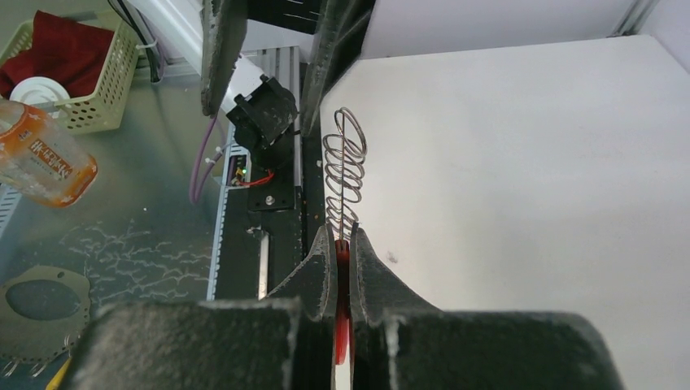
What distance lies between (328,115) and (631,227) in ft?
1.66

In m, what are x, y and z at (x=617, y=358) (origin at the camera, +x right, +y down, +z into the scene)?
(0.317, 0.192, 0.407)

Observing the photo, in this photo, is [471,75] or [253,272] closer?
[253,272]

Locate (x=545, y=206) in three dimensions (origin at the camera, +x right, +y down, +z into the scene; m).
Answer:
(0.295, 0.018, 0.520)

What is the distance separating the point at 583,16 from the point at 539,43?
0.09 meters

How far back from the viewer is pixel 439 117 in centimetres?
63.0

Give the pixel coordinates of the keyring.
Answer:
[342,172]

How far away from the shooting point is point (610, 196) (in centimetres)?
52.5

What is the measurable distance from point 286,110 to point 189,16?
0.16 meters

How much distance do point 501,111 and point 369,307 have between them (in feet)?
2.11

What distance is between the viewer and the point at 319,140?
616 mm

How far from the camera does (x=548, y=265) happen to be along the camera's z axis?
0.47 metres

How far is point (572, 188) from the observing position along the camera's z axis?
21.03 inches

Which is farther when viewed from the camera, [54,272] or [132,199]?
[132,199]

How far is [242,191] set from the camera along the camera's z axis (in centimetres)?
55.2

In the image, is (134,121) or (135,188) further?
(134,121)

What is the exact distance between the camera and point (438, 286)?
464 millimetres

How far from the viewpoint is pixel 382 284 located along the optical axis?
8.7 centimetres
